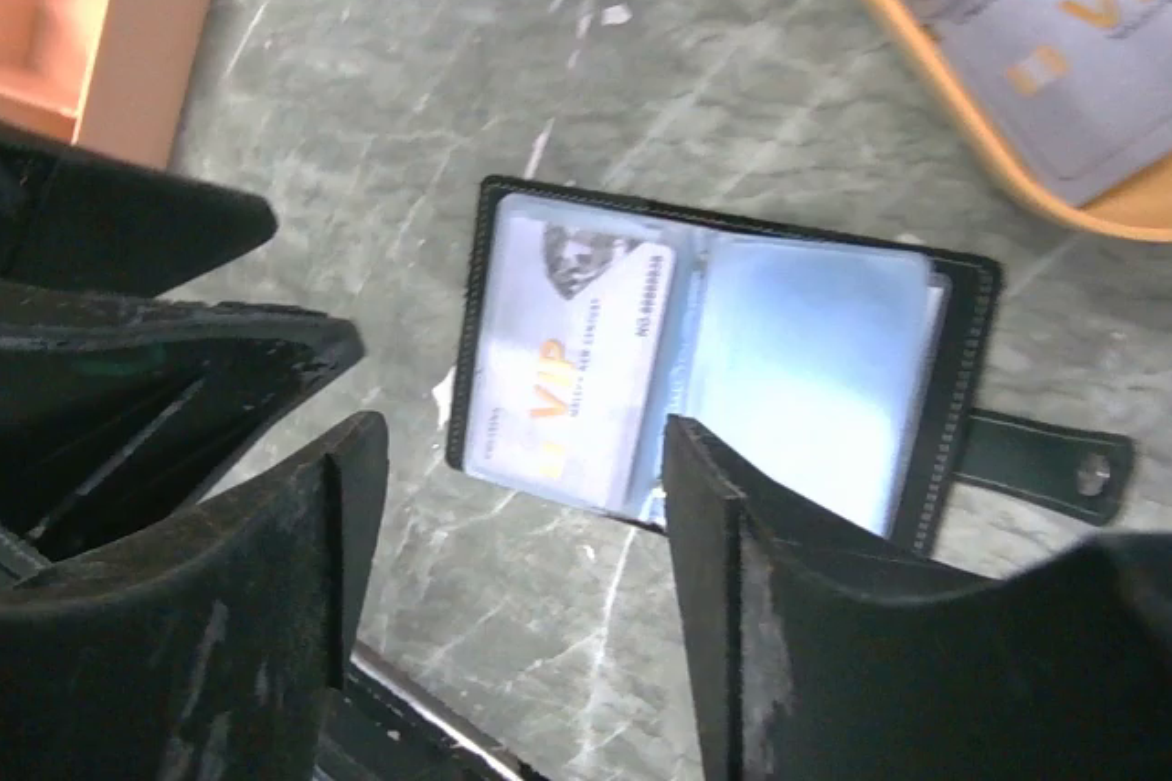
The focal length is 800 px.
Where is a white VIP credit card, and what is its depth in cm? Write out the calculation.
Position in the image: (580, 278)
Edges: (533, 489), (590, 228)
Size in pixels = √((590 − 533)² + (489 − 228)²) = 267 px
Real size ≈ 8.7 cm
Distance = focal length × real size ÷ size in pixels = 800 × 8.7 ÷ 267 = 26.1 cm
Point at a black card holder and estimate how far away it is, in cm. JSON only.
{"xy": [1048, 447], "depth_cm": 20.6}
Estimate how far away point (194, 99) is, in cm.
32.3
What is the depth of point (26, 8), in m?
0.309
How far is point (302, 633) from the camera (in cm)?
10.4
